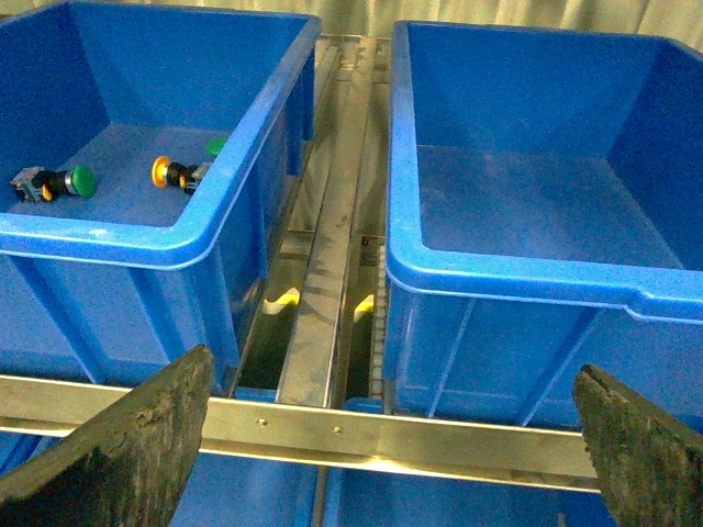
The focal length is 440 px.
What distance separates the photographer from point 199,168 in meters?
0.538

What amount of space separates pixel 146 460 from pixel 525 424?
0.971ft

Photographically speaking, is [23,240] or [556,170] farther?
[556,170]

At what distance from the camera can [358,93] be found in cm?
72.9

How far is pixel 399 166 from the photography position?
0.288 metres

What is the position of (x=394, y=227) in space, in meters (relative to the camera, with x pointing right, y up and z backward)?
(0.023, 0.022, -0.232)

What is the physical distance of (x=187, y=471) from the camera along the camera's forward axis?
0.080 m

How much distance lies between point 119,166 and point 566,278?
1.877 ft

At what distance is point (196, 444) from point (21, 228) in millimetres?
196

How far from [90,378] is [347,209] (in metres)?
0.284

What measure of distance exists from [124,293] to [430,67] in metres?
0.515

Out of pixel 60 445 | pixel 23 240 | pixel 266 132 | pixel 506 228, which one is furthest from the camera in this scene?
pixel 506 228

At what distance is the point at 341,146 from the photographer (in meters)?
0.574

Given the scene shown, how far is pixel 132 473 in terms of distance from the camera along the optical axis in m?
0.064

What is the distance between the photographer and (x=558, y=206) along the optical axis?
562 mm

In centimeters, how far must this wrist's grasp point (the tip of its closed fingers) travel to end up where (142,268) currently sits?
18.1

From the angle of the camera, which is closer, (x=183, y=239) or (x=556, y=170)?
(x=183, y=239)

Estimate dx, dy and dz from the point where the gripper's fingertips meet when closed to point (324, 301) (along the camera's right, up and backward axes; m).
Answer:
(-0.032, -0.006, -0.274)

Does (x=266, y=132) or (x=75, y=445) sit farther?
(x=266, y=132)

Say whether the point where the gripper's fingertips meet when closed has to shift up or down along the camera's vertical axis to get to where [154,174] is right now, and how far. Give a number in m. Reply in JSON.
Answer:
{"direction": "up", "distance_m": 0.138}

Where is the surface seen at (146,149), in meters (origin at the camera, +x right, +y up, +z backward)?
(-0.289, 0.170, -0.616)

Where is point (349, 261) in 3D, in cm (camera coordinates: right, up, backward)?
(-0.1, 0.8, -42.3)

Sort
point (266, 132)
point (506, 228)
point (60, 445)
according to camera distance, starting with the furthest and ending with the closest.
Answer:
point (506, 228), point (266, 132), point (60, 445)

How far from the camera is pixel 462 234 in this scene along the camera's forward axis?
515 mm

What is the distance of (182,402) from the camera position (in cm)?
8.0

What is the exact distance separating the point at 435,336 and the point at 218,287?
13.6cm

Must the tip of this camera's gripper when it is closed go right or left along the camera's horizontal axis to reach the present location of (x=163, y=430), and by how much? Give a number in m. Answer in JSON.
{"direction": "left", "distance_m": 0.040}
